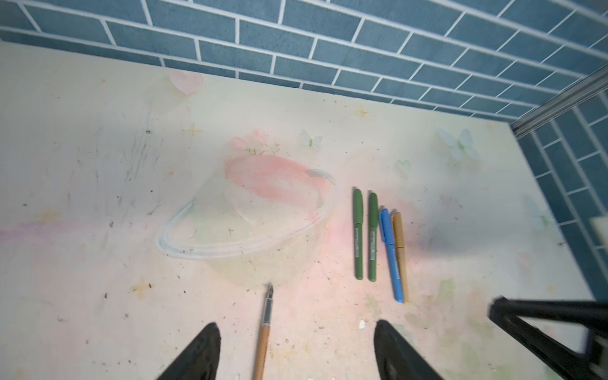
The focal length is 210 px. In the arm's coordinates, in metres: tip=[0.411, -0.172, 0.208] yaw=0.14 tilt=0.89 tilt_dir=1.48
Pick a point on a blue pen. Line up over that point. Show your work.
Blue pen: at (385, 217)
Where the gripper would land: (251, 313)
Offset right in the picture ≈ 0.212 m
Offset up in the picture ≈ 0.134 m
Picture right, in the arm's axes = (cos(yaw), sin(yaw)) = (cos(0.14), sin(0.14)) = (0.990, 0.140)
Picture up, in the arm's axes = (-sin(yaw), cos(yaw)) = (-0.140, 0.990)
Move = offset right · picture right + offset up · picture up = 0.212 · (0.990, 0.140) + 0.134 · (-0.140, 0.990) = (0.191, 0.162) m
New position = tip + move = (0.411, -0.172) + (0.191, 0.162) = (0.602, -0.010) m
Distance to move = √(0.191² + 0.162²) = 0.250 m
Lined up before moving (within 0.02 m)? 0.250 ≥ 0.02, so no
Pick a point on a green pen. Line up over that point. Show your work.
Green pen: at (357, 198)
Where the gripper would land: (251, 313)
Offset right in the picture ≈ 0.164 m
Offset up in the picture ≈ 0.161 m
Picture right, in the arm's axes = (cos(yaw), sin(yaw)) = (cos(0.14), sin(0.14)) = (0.990, 0.140)
Picture up, in the arm's axes = (-sin(yaw), cos(yaw)) = (-0.140, 0.990)
Move = offset right · picture right + offset up · picture up = 0.164 · (0.990, 0.140) + 0.161 · (-0.140, 0.990) = (0.140, 0.182) m
New position = tip + move = (0.411, -0.172) + (0.140, 0.182) = (0.551, 0.010) m
Distance to move = √(0.140² + 0.182²) = 0.230 m
Lined up before moving (within 0.02 m)? 0.230 ≥ 0.02, so no
